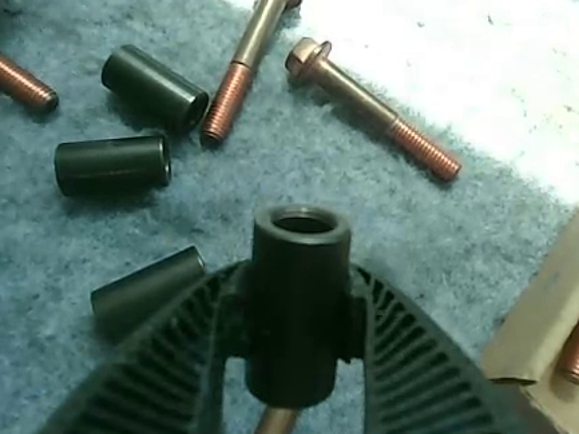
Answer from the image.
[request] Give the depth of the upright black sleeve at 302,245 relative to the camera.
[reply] 112 millimetres
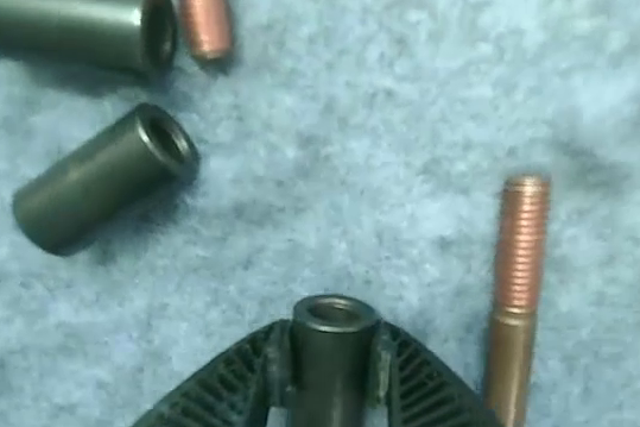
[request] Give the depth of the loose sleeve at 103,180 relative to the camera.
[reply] 102 millimetres
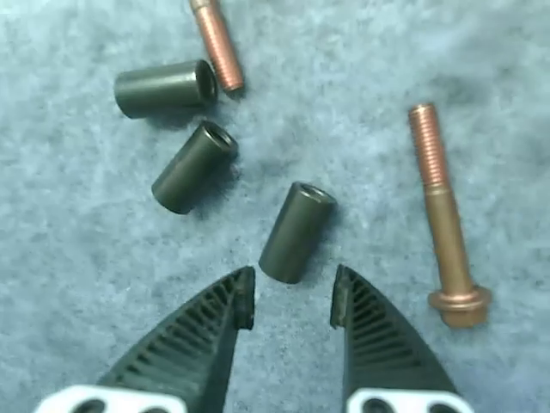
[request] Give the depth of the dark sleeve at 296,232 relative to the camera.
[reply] 137 millimetres
